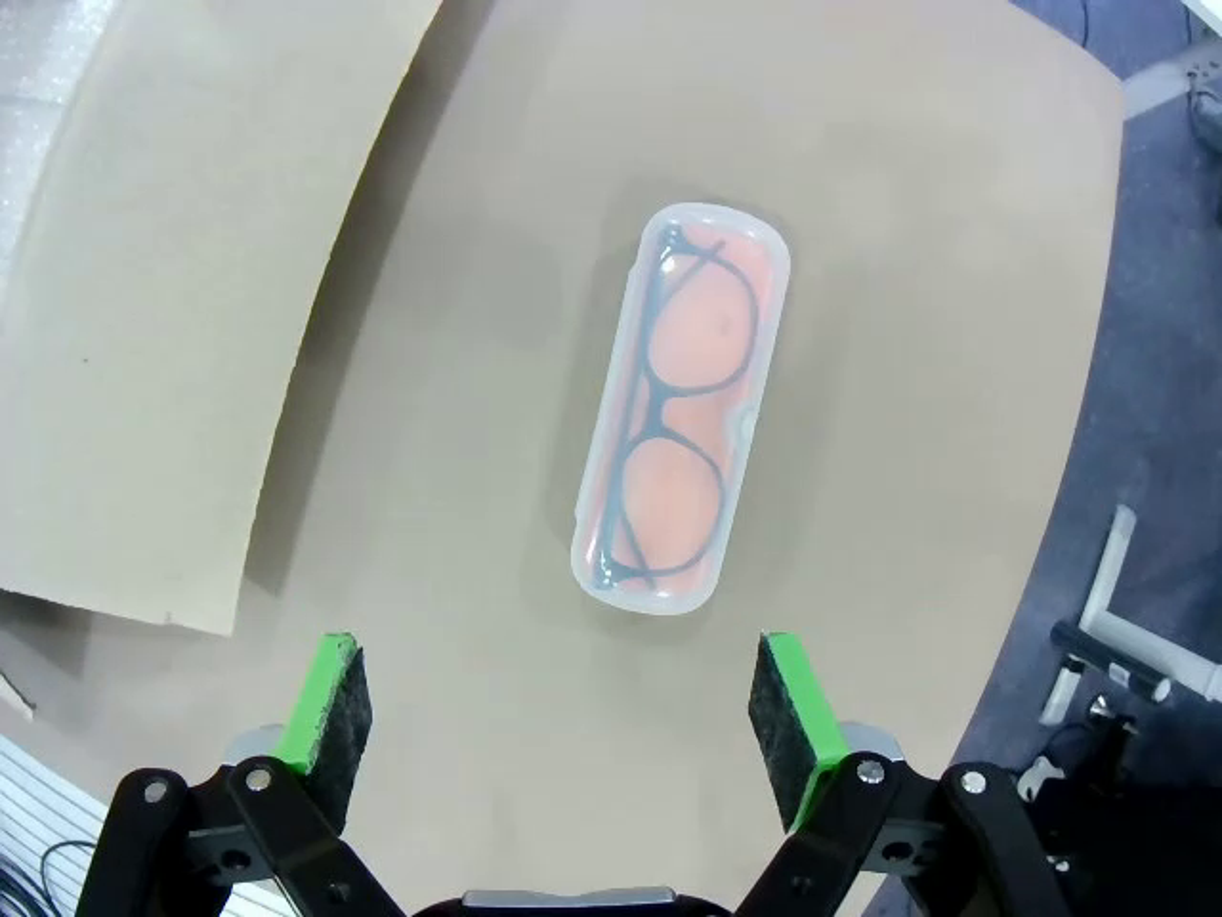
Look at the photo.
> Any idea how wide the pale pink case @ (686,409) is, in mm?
Approximately 64 mm.
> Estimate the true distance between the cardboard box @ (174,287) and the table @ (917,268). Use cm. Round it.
Approximately 31 cm.
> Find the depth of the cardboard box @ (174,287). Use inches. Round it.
Approximately 8 in.
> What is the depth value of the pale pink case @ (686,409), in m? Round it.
Approximately 0.28 m.
